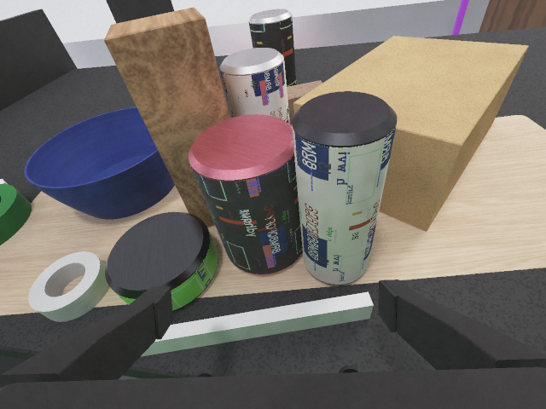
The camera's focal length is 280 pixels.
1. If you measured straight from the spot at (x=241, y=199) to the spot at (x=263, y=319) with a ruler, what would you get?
around 83 mm
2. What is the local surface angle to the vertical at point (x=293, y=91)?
around 90°
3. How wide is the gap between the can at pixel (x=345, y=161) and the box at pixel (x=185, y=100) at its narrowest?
around 70 mm
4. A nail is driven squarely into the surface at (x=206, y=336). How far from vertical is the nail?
around 88°
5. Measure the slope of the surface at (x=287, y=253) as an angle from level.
around 90°
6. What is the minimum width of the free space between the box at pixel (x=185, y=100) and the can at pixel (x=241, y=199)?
around 5 mm
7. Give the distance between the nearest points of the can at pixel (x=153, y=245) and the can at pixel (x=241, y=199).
around 8 mm
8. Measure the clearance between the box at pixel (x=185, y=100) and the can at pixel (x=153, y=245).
around 3 mm
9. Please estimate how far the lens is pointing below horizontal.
around 44°
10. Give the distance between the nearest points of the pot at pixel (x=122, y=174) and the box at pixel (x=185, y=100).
around 17 mm
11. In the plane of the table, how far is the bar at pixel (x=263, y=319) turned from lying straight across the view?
around 6°
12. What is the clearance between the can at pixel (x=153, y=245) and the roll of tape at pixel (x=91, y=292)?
around 13 mm
